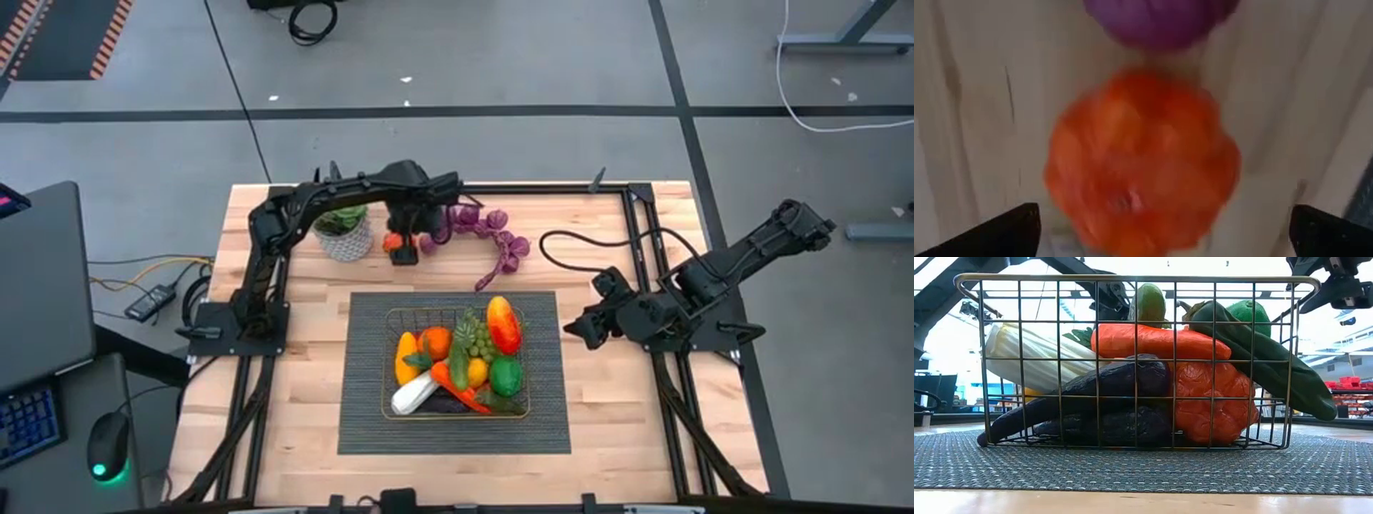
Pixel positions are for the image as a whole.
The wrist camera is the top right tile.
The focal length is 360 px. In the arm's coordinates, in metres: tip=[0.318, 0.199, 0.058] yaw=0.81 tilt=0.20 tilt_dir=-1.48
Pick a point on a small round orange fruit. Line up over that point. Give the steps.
Small round orange fruit: pixel (1141, 164)
Spot straight below the gripper: (1176, 192)
Error right in the image ≈ -0.012 m
Error up in the image ≈ 0.010 m
Image right, in the arm's axes = (cos(yaw), sin(yaw)) = (cos(0.81), sin(0.81)) = (0.689, 0.724)
Image up, in the arm's axes = (-sin(yaw), cos(yaw)) = (-0.724, 0.689)
Move = error right · image right + error up · image up = -0.012 · (0.689, 0.724) + 0.010 · (-0.724, 0.689) = (-0.016, -0.002) m
New position = tip + move = (0.318, 0.199) + (-0.016, -0.002) = (0.302, 0.197) m
Distance to move = √((-0.016)² + (-0.002)²) = 0.016 m
Lined up before moving (within 0.02 m)? 0.016 < 0.02, so yes
